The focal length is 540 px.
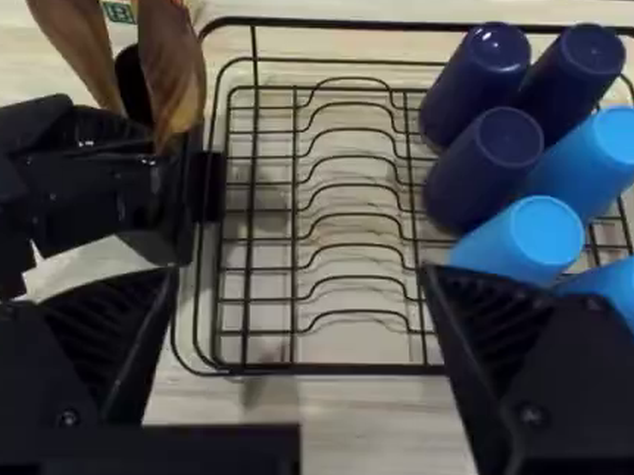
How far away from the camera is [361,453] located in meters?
0.432

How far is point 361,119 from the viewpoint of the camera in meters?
0.537

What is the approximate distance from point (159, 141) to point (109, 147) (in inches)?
1.13

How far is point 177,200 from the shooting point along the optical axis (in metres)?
0.380

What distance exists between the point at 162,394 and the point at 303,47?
37.0 centimetres

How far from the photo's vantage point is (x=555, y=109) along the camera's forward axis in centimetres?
45.6

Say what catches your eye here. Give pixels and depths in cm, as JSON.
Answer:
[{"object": "rack", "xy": [315, 188], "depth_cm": 50.8}]

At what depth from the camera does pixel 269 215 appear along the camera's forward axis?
1.624ft

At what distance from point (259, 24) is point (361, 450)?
1.199 feet

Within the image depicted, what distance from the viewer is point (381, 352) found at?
0.460m

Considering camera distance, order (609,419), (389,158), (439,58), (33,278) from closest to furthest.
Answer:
(609,419), (33,278), (389,158), (439,58)

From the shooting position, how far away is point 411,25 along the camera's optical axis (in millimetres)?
462

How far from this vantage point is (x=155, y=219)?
35.0 cm

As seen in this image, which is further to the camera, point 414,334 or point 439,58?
point 439,58

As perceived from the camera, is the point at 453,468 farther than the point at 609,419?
Yes

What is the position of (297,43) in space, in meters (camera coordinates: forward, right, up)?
(0.565, -0.021, 0.206)

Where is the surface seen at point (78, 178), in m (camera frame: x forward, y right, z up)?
(0.269, -0.122, 0.030)

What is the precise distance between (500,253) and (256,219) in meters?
0.215
